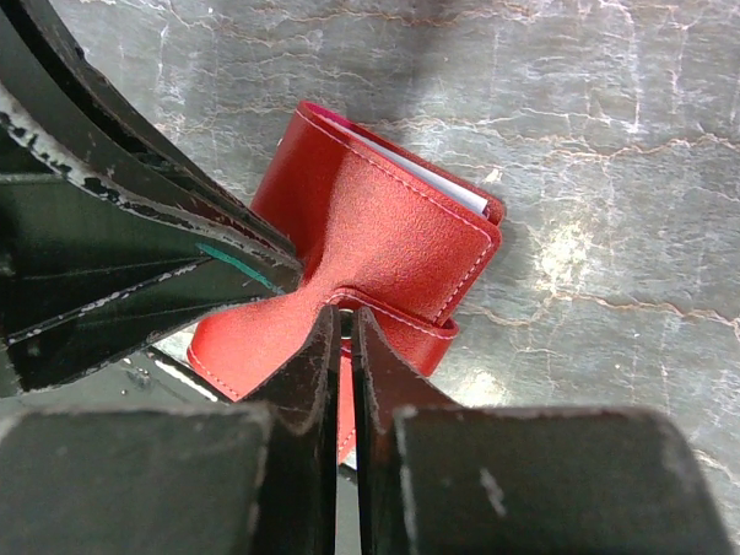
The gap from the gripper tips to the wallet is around 3.0 cm.
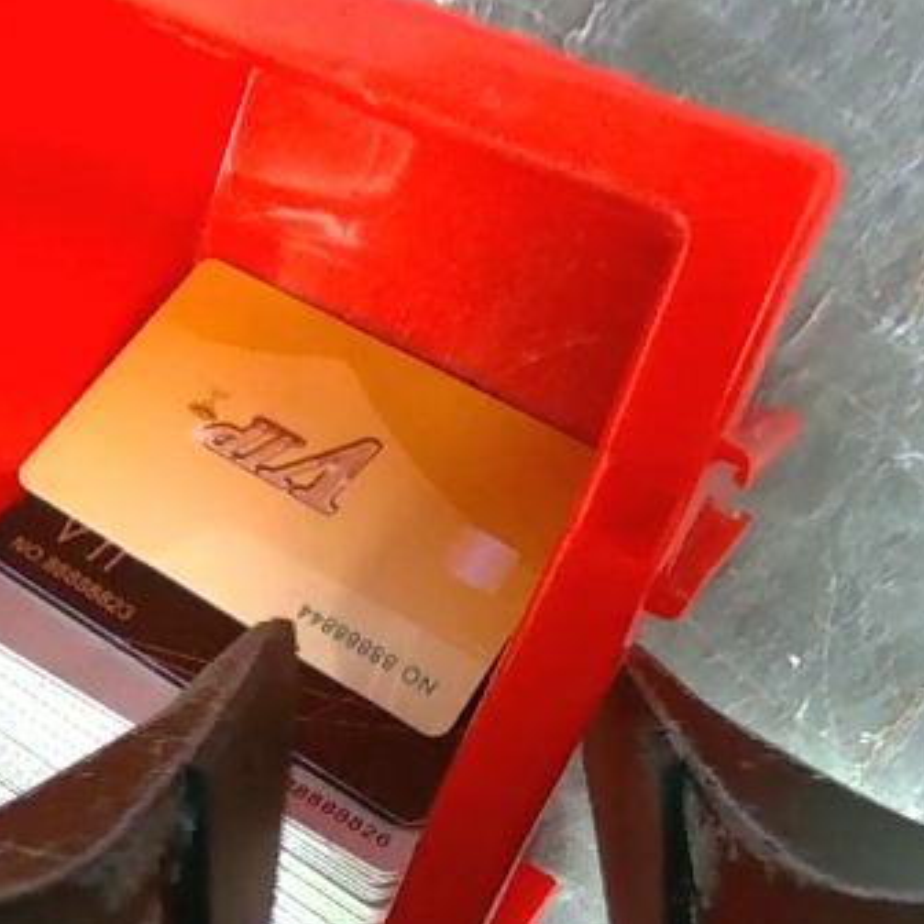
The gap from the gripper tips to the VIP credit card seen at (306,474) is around 4.1 cm.
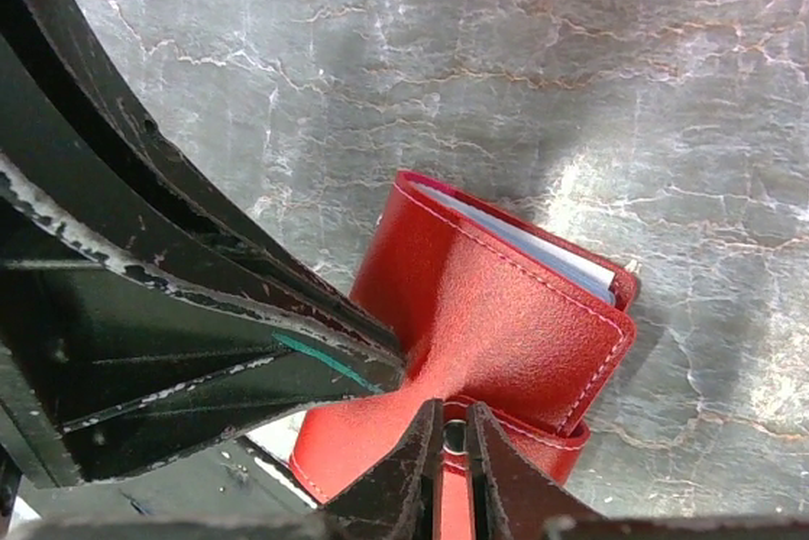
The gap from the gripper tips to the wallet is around 2.9 cm.
